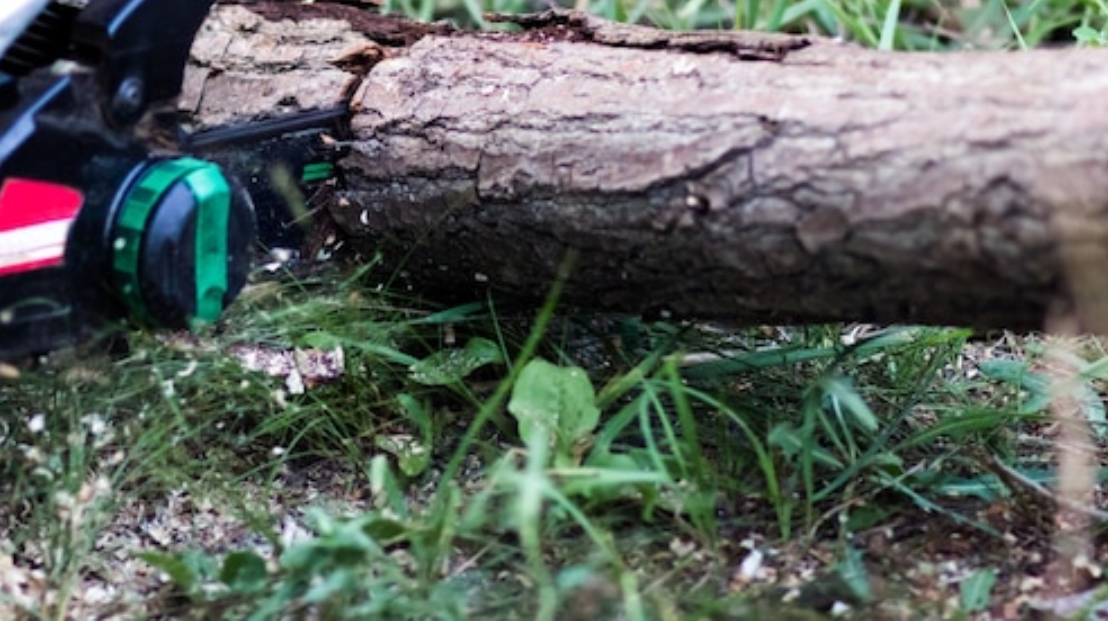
1. Quick sanity check: the leaf near (x=555, y=406) more than 69 centimetres out from the camera?
(A) No
(B) Yes
(B)
2. What's the z-distance of the green chainsaw part near (x=170, y=244) from the camera?
(A) 197 centimetres
(B) 409 centimetres
(C) 95 centimetres
(D) 46 centimetres
(C)
3. If you stretched a string from the red stripe on chainsaw near (x=21, y=230) straight to the green chainsaw part near (x=170, y=244), how long would it be?
(A) 6 centimetres
(B) 3 centimetres
(A)
4. The spot at (x=1097, y=277) is how far from the camera?
(A) 39 centimetres
(B) 59 centimetres
(C) 90 centimetres
(C)
5. whats closer to the camera the spot at (x=302, y=82) or the red stripe on chainsaw near (x=21, y=230)
(A) the red stripe on chainsaw near (x=21, y=230)
(B) the spot at (x=302, y=82)
(A)
6. i need the depth for the spot at (x=188, y=401)
(A) 64 centimetres
(B) 104 centimetres
(C) 168 centimetres
(D) 40 centimetres
(B)
7. What depth does the camera see the spot at (x=392, y=232) at?
(A) 186 centimetres
(B) 109 centimetres
(C) 316 centimetres
(B)
